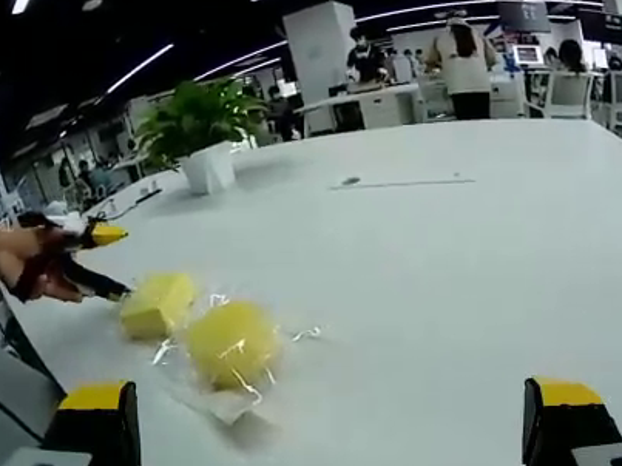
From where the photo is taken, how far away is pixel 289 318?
32.0 cm

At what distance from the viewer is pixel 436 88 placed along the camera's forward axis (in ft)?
9.269

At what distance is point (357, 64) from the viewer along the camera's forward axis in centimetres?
377.3

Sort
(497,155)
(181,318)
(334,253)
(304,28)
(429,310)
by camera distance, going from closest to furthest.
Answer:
(429,310) < (181,318) < (334,253) < (497,155) < (304,28)

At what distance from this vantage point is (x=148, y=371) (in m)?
0.287

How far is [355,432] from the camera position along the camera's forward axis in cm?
18.4

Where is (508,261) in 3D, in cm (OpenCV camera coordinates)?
(21.3, 3.0, 30.5)

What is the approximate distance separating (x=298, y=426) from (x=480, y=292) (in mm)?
205

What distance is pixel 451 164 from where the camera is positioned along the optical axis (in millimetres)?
669

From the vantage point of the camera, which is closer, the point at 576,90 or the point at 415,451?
the point at 415,451

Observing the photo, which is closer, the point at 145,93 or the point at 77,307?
the point at 77,307

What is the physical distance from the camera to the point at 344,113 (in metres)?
3.958

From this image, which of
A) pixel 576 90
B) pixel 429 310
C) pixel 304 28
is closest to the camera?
pixel 429 310

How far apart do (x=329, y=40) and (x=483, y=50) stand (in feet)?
10.734

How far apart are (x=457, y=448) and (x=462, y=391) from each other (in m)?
0.046

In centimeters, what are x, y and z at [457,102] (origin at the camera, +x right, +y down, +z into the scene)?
(120.7, -110.5, 237.3)

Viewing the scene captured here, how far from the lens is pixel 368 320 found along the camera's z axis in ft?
0.945

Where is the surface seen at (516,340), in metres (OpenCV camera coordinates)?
(0.162, 0.085, 0.211)

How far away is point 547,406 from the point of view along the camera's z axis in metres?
0.066

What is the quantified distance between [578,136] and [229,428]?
1.105m

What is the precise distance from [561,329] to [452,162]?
1.812ft

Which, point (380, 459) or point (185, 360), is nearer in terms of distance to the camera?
point (380, 459)

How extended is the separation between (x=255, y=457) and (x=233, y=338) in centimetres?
10.2
